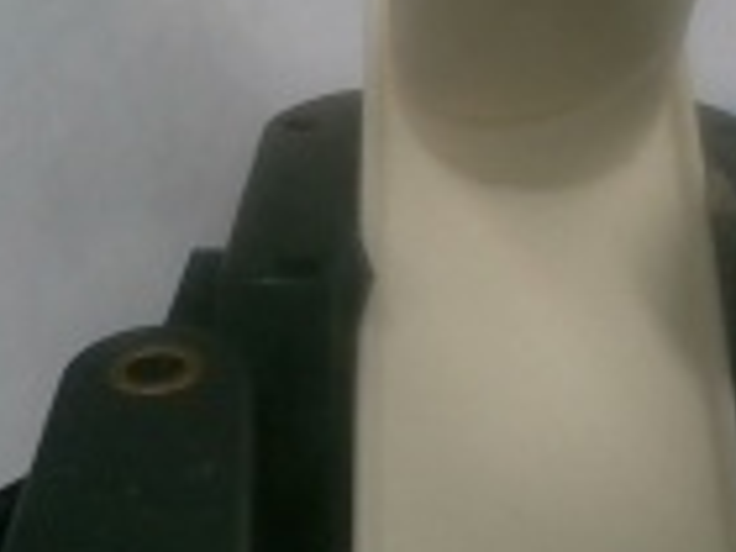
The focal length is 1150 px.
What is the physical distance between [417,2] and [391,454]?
0.112ft

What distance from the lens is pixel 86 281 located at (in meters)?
0.205

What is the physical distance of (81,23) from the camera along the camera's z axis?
9.08 inches

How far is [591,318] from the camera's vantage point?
86 mm

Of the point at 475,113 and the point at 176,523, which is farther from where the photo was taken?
the point at 475,113

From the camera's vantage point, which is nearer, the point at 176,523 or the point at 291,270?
the point at 176,523

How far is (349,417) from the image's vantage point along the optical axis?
84 millimetres

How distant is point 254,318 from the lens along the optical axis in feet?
0.267

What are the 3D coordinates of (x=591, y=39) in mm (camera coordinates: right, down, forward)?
(17, -18, 85)

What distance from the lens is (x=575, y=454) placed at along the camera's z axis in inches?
3.21

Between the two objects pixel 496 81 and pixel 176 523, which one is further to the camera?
pixel 496 81

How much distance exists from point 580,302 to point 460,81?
0.020m

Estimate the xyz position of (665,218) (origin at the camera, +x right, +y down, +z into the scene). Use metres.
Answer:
(0.024, -0.005, 0.090)

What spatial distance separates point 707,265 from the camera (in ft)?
0.289

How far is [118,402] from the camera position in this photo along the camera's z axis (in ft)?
0.234

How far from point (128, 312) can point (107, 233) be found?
16 millimetres

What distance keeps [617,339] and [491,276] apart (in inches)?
0.42

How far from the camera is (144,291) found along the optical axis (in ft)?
0.677

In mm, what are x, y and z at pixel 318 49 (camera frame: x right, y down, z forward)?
(-10, -48, 237)

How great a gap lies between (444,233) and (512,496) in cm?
2.2
